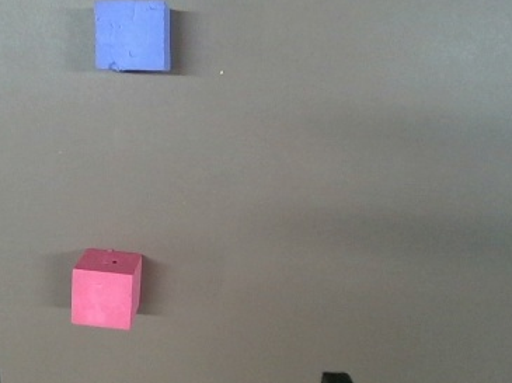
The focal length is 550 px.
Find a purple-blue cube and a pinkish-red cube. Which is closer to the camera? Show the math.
Purple-blue cube: pixel (129, 28), depth ~ 47.3 cm
Pinkish-red cube: pixel (104, 274), depth ~ 52.8 cm
Depths: 47.3 < 52.8
Closer to the camera: purple-blue cube
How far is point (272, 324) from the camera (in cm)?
59.4
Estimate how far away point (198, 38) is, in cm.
52.8
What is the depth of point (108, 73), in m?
0.540
